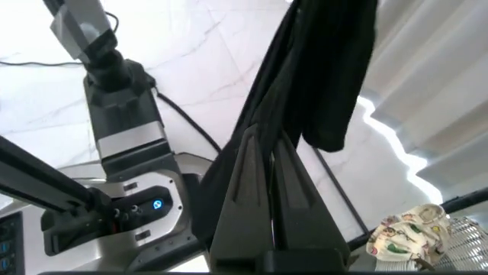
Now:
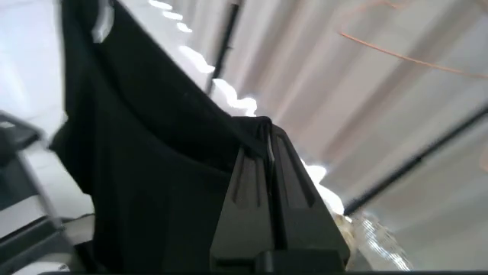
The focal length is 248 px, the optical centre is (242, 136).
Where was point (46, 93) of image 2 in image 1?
[161, 49]
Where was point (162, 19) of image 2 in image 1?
out of view
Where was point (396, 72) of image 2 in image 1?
out of view
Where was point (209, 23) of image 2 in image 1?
out of view
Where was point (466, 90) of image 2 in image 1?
out of view
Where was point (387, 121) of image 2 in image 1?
out of view
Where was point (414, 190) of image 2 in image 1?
out of view
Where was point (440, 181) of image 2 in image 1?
out of view
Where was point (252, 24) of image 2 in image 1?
out of view
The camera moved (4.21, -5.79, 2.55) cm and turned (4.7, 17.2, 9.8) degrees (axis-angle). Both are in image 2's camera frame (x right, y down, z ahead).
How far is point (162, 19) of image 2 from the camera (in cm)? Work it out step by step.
Match in image 1: out of view, so can't triangulate
Estimated depth ≈ 201.5 cm
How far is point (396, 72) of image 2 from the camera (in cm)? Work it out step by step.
Match in image 1: out of view, so can't triangulate
Estimated depth ≈ 88.4 cm
